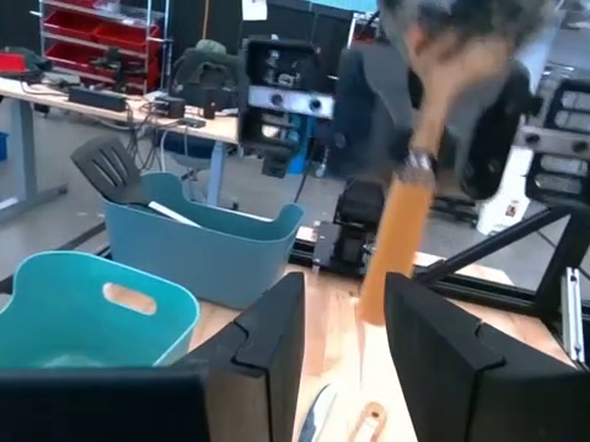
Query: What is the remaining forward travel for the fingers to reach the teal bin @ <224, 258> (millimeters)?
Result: 370 mm
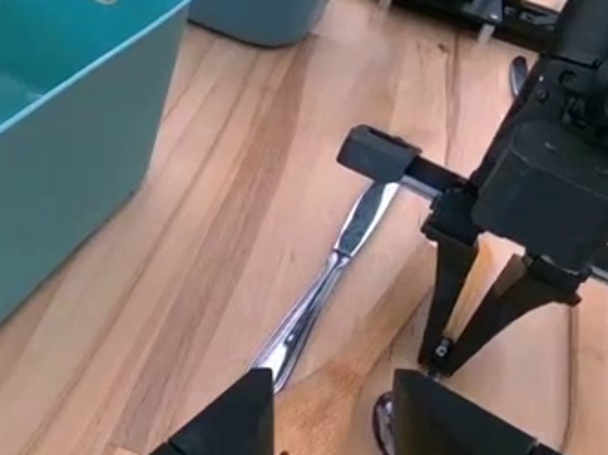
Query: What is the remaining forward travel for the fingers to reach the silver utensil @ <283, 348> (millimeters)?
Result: 178 mm
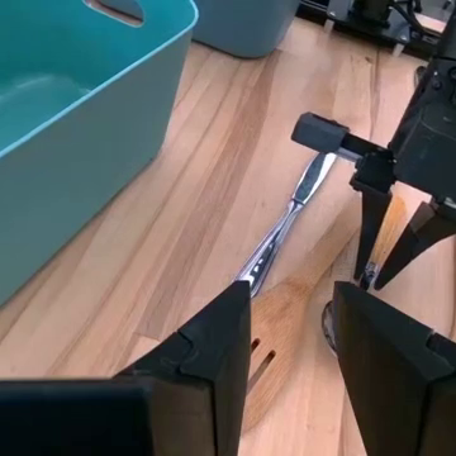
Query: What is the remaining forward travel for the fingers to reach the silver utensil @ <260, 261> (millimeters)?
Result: 182 mm
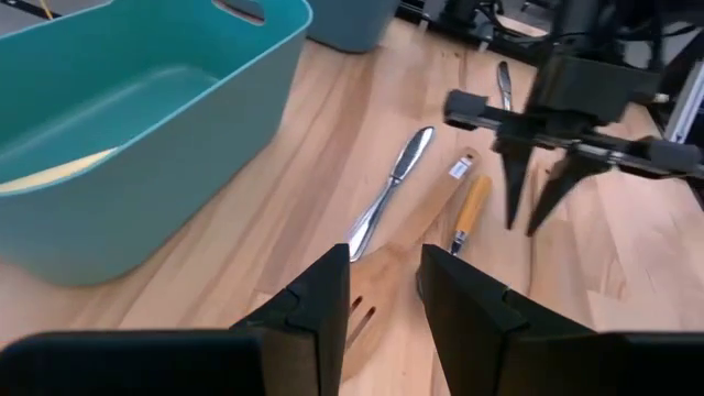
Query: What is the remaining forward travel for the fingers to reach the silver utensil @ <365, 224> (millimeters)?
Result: 187 mm
